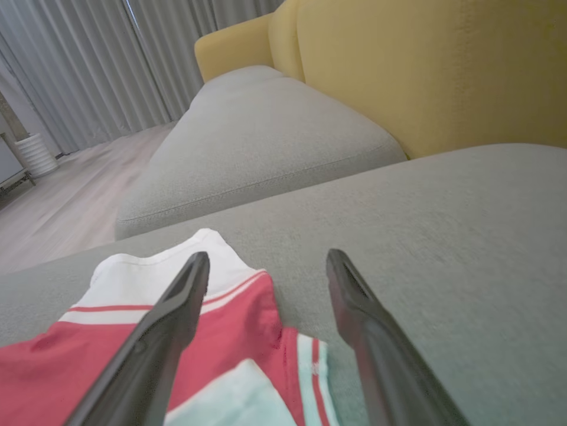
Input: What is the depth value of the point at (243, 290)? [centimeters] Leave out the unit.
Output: 18.2
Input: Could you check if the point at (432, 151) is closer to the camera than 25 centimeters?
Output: no
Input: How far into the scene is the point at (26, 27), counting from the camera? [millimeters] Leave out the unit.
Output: 2805
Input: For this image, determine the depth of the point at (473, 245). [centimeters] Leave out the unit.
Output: 20.2
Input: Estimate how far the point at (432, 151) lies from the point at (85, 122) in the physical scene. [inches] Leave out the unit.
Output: 152.9
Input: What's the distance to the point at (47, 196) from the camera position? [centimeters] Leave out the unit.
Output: 205.3
